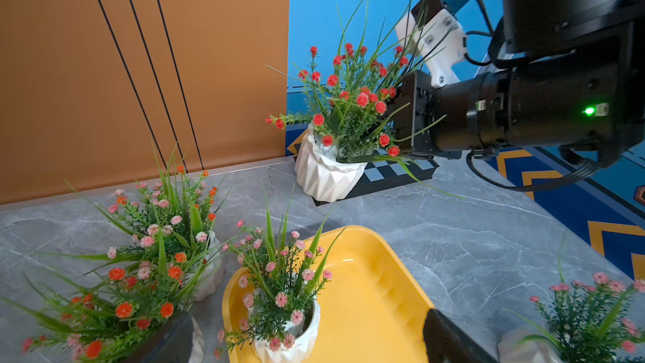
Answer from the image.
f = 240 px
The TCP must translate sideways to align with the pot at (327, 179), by 0.022 m right.
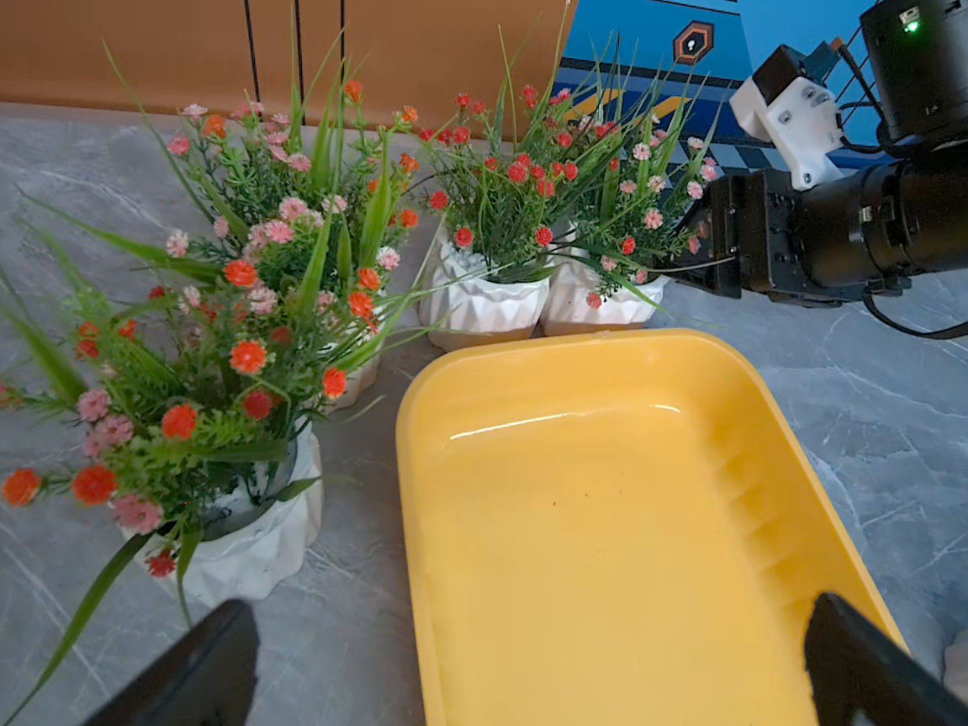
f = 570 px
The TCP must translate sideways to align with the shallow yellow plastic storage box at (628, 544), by 0.060 m right.
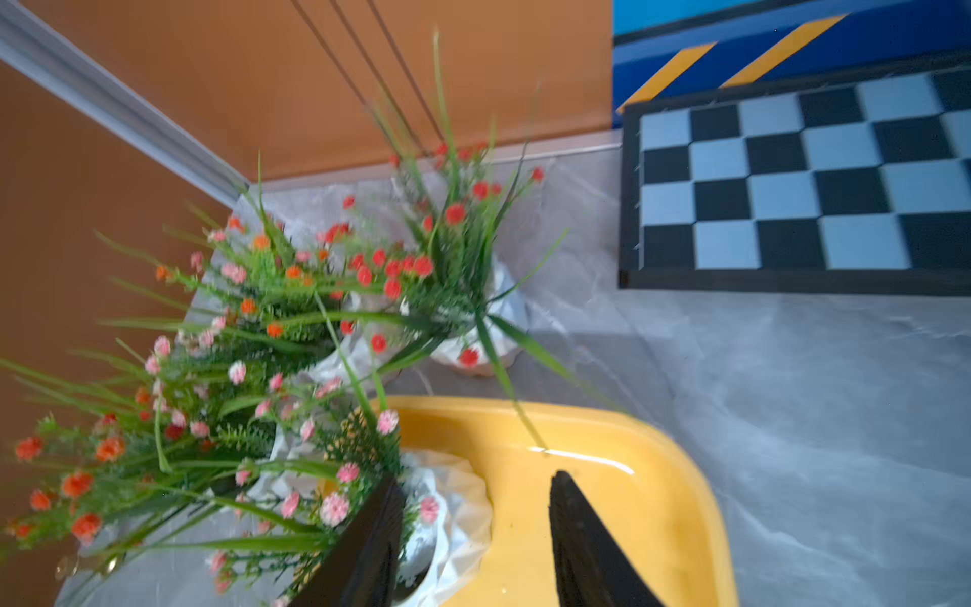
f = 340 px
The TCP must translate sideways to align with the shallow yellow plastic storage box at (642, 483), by 0.111 m right.
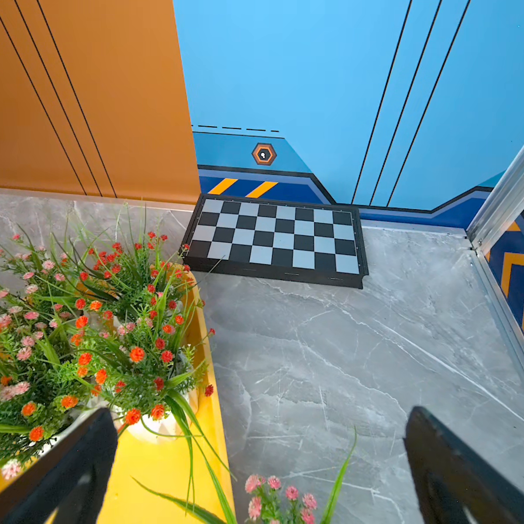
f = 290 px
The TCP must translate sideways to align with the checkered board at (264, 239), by 0.005 m right.
